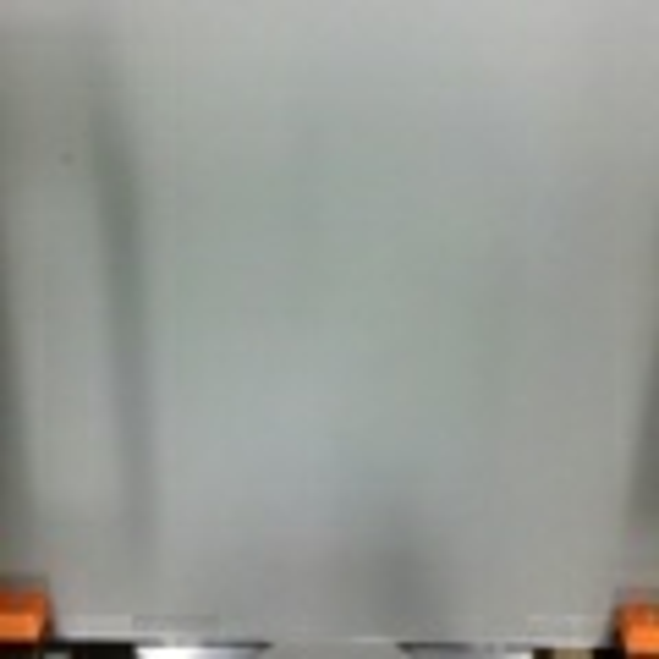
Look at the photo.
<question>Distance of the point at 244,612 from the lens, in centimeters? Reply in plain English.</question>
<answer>Relative to the camera, the point at 244,612 sits at a depth of 39 cm.</answer>
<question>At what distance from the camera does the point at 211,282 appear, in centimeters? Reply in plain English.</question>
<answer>The camera is separated from the point at 211,282 by 33 cm.</answer>
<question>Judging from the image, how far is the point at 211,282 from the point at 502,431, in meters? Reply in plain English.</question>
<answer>The segment joining the point at 211,282 and the point at 502,431 has a length of 0.14 m.</answer>
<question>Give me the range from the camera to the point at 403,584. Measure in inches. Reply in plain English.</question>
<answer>The point at 403,584 appears at a camera distance of 15 in.</answer>
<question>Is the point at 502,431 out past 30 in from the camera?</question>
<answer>No</answer>
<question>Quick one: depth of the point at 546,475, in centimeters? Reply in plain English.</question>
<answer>The z-distance from the camera to the point at 546,475 is 36 cm.</answer>
